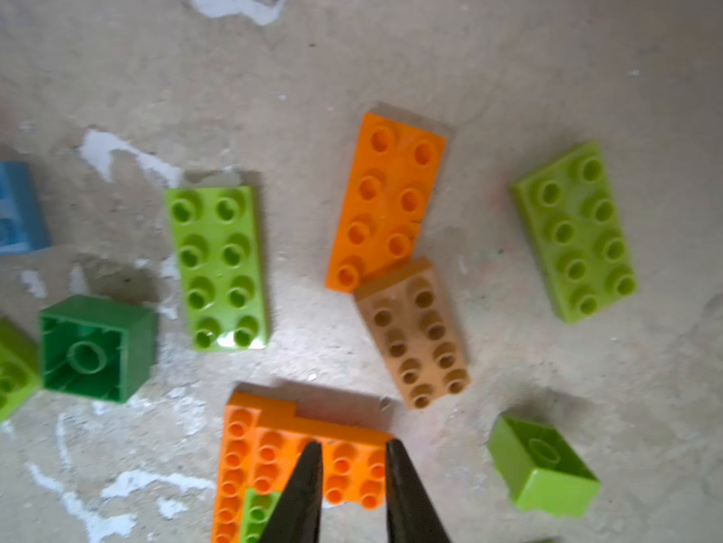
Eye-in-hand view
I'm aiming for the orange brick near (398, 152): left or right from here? Right.
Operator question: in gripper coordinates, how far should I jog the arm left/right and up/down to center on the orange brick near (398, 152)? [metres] Right: 0.02 m / up: 0.07 m.
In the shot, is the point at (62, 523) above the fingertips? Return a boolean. False.
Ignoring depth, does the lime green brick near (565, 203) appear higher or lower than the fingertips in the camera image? Higher.
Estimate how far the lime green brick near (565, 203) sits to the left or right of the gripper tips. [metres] Right: 0.08 m.
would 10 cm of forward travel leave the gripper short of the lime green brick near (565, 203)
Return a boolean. False
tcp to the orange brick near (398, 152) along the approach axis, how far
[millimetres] 61 mm.
